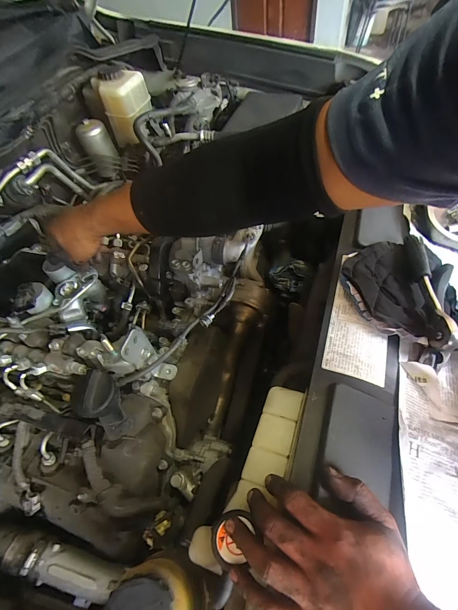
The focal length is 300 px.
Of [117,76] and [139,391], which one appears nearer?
[139,391]

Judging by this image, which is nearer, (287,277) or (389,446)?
(389,446)

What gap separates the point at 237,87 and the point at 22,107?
625mm

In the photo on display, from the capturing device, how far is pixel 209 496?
0.418 metres

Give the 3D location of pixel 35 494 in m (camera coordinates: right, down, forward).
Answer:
(-0.289, 0.287, 0.440)

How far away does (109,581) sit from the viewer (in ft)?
1.349

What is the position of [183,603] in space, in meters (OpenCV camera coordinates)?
(-0.044, 0.292, 0.275)

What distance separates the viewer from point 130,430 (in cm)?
41.0

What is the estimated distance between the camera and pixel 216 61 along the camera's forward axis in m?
0.948

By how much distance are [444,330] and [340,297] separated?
136mm

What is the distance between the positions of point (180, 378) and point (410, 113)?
1.370 feet

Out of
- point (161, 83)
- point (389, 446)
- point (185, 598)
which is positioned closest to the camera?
point (185, 598)

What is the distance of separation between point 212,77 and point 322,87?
31.4 cm

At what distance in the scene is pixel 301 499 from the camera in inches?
10.34

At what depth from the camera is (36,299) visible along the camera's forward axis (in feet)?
1.780

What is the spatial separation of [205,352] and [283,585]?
341mm

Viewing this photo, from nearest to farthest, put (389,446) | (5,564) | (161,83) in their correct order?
(389,446) < (5,564) < (161,83)

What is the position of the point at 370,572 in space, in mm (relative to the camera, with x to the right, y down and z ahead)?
(114, 217, 227)

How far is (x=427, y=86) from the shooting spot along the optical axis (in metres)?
0.190

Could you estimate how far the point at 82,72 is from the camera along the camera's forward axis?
2.670ft

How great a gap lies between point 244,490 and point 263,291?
38.0cm

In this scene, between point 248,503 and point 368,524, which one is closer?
point 368,524

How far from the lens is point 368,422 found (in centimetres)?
33.9
